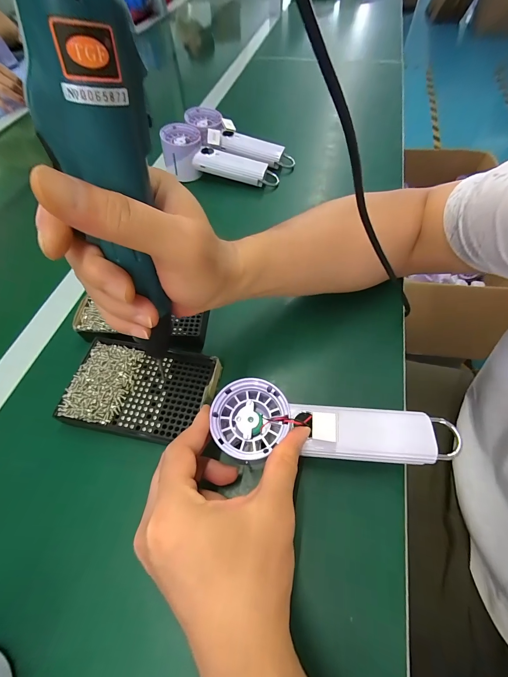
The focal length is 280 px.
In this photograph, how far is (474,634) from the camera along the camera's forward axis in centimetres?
30.5

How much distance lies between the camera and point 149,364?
293mm

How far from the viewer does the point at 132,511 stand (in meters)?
0.302

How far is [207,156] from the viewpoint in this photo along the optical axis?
18.08 inches

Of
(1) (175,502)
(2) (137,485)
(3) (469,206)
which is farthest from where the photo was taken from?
(2) (137,485)

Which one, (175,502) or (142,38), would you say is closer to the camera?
(175,502)

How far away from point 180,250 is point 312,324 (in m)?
0.236

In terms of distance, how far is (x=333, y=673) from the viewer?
0.182m

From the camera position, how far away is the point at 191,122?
48.7cm

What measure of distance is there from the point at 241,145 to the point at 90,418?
480 mm

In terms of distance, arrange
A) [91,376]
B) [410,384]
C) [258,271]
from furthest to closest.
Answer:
[410,384] → [91,376] → [258,271]

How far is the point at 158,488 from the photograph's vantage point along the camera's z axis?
0.537ft

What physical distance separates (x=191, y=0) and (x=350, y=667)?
291.5 centimetres

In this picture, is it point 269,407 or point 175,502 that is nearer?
point 175,502

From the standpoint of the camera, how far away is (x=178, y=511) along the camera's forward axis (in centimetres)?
15.4

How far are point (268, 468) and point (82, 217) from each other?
174mm

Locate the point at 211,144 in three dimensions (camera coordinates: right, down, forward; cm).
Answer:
(-6.9, -31.8, 46.6)

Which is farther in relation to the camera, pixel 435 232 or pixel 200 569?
pixel 435 232

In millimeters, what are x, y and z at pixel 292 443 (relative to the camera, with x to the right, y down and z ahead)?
(28, 75, 203)

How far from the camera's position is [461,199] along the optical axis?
0.249 meters

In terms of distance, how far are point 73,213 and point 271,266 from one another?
13.8cm

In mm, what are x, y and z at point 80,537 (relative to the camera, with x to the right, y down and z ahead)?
(-164, 189, 269)

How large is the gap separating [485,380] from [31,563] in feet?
1.588
